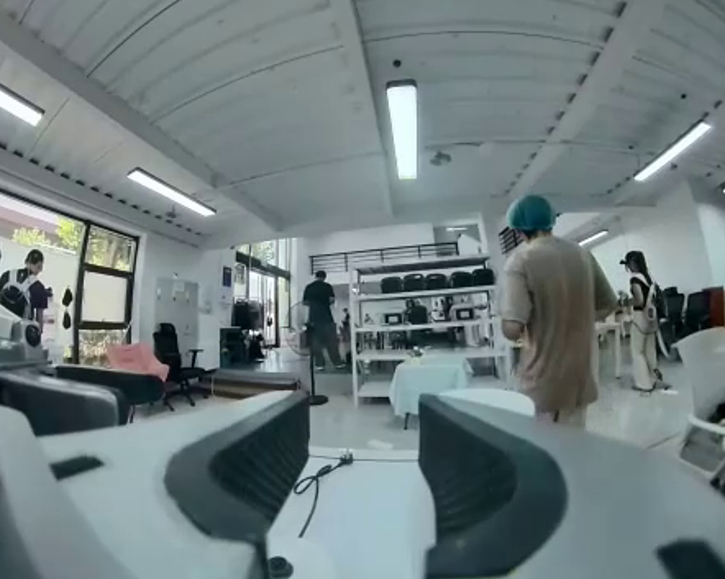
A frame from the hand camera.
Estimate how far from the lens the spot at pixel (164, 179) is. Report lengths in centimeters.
238.8 centimeters

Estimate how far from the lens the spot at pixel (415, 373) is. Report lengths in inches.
86.7 inches

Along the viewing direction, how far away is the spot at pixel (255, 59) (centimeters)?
121.3 centimeters

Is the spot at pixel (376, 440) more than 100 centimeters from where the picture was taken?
yes

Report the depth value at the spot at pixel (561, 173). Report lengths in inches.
101.2 inches

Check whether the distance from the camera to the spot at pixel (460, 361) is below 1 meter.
no

